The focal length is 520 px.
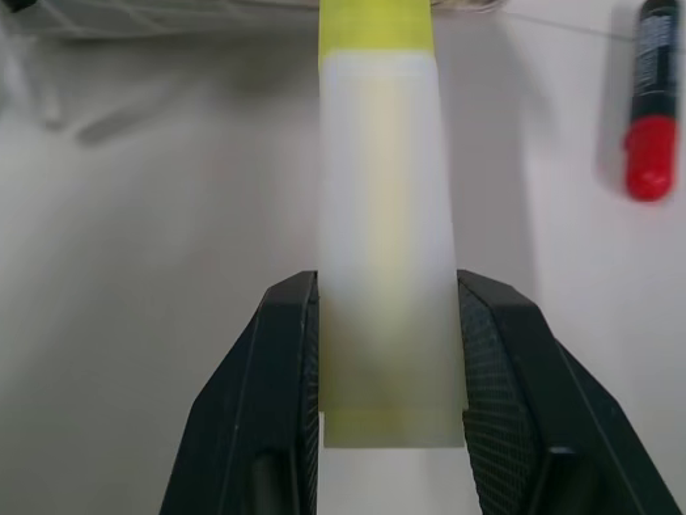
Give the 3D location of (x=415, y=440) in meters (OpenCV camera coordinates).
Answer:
(0.011, 0.029, 0.082)

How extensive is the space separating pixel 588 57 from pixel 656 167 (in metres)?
0.08

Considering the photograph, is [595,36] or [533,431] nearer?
[533,431]

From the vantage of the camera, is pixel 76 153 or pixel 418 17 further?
pixel 76 153

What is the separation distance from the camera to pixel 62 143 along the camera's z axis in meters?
0.22

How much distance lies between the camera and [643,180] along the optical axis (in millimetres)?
203

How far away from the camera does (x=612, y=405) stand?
6.4 cm

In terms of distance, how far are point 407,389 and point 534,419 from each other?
0.081 ft

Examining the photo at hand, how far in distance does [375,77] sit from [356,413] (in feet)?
0.21

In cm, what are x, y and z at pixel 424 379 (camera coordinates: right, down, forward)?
(1.3, 1.9, 8.4)

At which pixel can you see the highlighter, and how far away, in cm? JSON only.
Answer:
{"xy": [377, 177], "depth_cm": 9.5}

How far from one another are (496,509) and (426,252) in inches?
1.61

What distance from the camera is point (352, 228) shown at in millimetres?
92

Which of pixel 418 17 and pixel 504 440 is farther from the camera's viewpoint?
pixel 418 17

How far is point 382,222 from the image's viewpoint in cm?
9.2

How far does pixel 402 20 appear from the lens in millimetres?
105

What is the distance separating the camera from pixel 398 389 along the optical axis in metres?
0.08

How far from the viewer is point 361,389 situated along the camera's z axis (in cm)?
8.3
